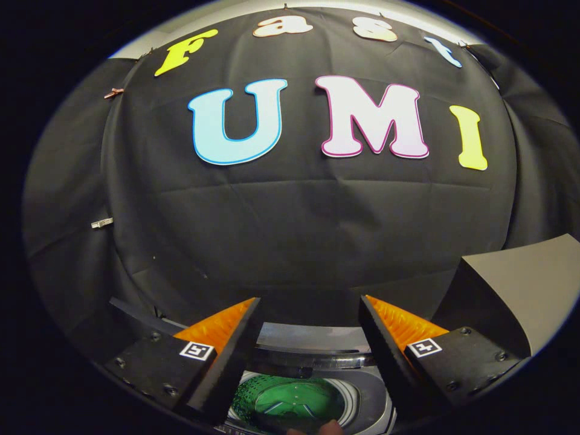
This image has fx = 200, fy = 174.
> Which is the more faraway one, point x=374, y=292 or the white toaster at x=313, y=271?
White toaster not visible
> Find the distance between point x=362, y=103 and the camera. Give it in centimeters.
45.2 cm
